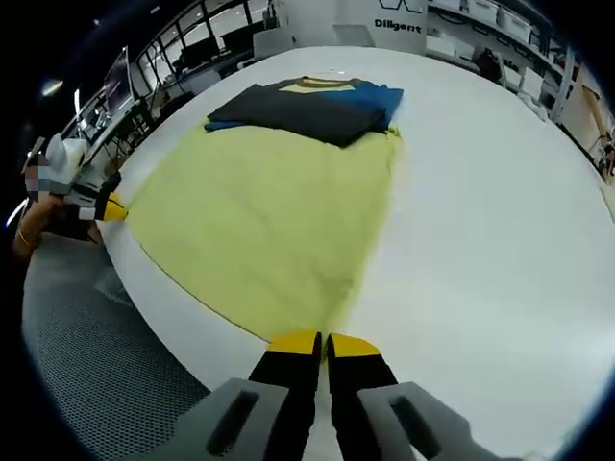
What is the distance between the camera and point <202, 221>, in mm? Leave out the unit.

177

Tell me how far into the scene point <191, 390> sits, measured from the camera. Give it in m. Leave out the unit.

0.103

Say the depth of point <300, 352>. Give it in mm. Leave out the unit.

85

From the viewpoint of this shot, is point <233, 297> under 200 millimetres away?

Yep.

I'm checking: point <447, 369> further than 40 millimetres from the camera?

Yep.

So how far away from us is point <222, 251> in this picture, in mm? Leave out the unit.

158

